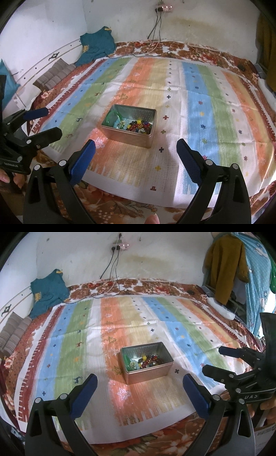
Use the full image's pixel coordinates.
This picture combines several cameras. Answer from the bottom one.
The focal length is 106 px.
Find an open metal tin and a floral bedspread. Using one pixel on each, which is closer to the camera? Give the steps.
Open metal tin: at (148, 371), depth ≈ 27.9 cm
Floral bedspread: at (155, 287), depth ≈ 96.3 cm
Compare the depths: 27.9 < 96.3
Answer: open metal tin
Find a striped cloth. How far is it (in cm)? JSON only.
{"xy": [68, 342], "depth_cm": 38.2}
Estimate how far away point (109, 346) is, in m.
0.396
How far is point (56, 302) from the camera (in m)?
0.616
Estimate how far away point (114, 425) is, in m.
0.197
